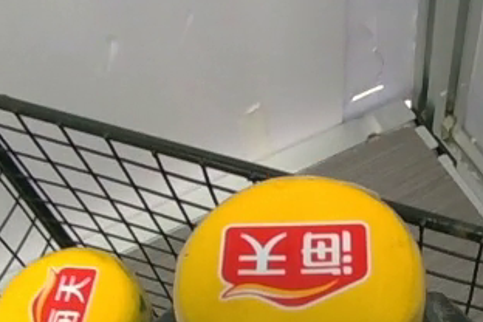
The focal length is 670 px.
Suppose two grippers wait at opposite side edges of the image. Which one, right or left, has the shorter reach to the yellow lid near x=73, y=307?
left

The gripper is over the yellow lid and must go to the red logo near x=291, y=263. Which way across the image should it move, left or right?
right

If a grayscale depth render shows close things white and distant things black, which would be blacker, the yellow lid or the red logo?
the yellow lid

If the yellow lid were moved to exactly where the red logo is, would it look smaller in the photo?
no

